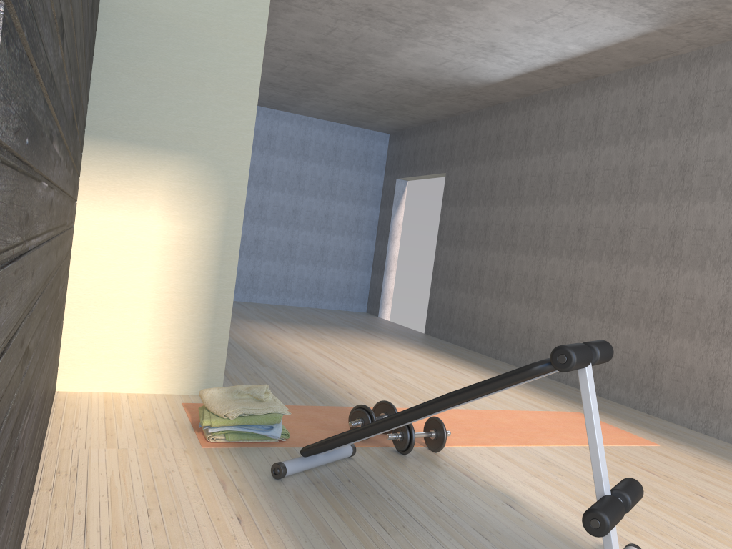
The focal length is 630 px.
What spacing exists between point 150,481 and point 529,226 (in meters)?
4.86

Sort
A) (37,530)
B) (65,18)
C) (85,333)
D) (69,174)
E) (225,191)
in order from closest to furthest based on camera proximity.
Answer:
(65,18) < (37,530) < (69,174) < (85,333) < (225,191)

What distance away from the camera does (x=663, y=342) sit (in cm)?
475

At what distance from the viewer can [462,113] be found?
25.4ft

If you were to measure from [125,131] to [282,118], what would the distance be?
583 centimetres

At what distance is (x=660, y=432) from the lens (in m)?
4.25

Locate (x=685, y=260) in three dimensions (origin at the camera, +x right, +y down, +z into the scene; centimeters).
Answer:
(235, -10, 465)

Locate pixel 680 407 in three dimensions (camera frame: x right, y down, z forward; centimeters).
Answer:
(227, 96, 456)

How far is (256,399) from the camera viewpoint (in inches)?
122

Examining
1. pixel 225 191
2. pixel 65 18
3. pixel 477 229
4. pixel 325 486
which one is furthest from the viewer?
pixel 477 229

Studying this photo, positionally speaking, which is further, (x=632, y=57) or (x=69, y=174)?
(x=632, y=57)

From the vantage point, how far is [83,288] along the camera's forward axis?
11.1 feet

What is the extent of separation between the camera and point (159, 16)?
11.2ft

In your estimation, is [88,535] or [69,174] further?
[69,174]

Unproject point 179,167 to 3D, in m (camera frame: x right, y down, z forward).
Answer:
(-1.04, -0.59, 3.51)

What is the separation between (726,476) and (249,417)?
2565 millimetres

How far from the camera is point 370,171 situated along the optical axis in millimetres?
9639

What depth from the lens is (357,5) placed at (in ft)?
15.6

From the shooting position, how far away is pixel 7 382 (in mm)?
933

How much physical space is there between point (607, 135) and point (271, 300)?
5311mm

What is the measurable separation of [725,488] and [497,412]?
4.57 feet

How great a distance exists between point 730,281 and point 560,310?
1.68 meters
